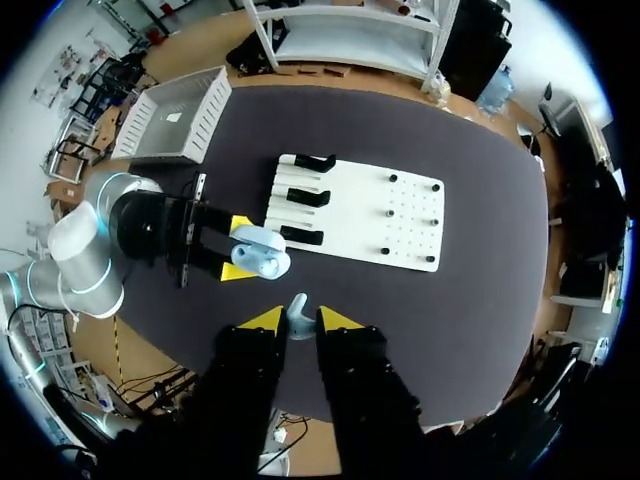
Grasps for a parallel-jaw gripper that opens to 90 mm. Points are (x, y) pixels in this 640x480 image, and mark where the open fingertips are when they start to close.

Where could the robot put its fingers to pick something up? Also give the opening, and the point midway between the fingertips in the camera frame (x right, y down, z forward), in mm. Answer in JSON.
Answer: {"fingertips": [[307, 213], [311, 188]], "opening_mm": 42, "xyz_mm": [3, -52, 333]}

